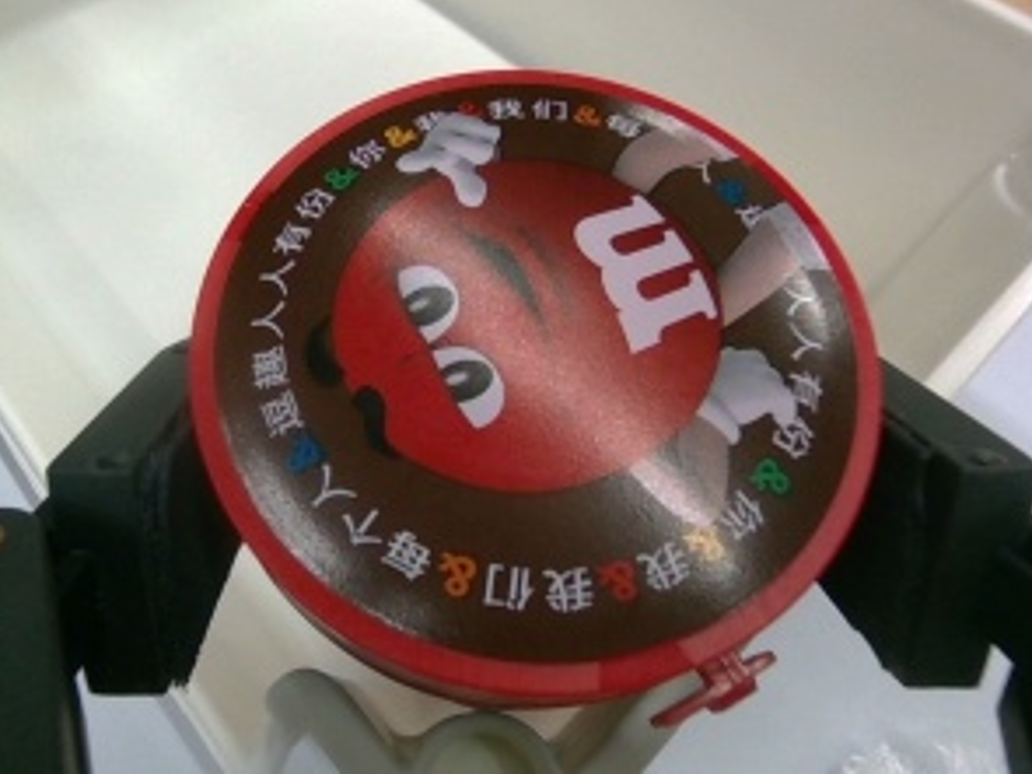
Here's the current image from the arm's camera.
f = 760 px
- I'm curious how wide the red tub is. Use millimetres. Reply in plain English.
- The red tub has a width of 63 mm.
